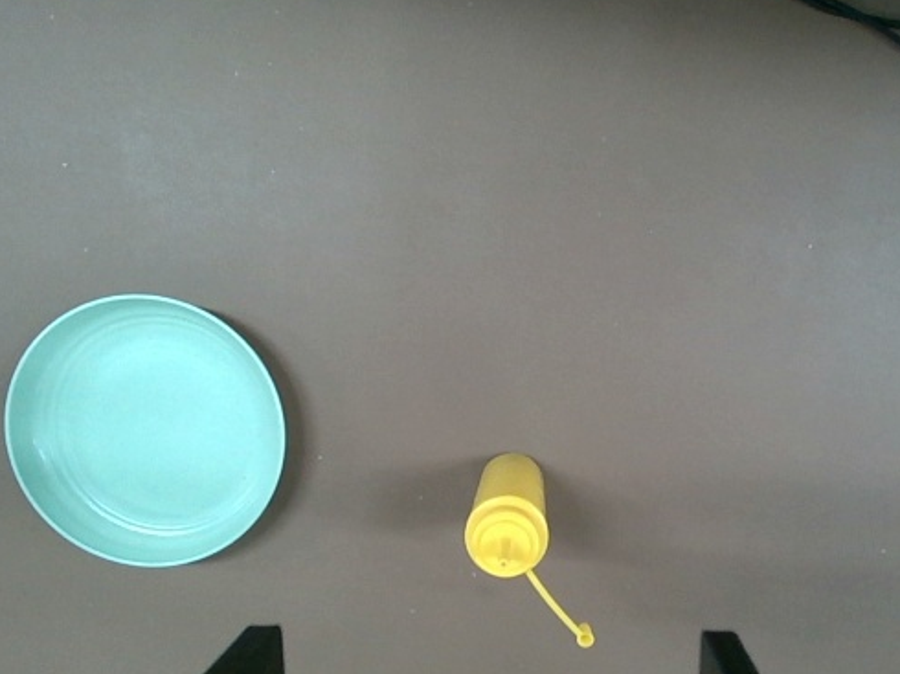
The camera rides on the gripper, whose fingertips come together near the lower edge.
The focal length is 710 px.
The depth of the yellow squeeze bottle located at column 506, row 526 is 39.2 cm.
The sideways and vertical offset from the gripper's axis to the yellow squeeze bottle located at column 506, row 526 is 0.8 cm left and 4.3 cm down.
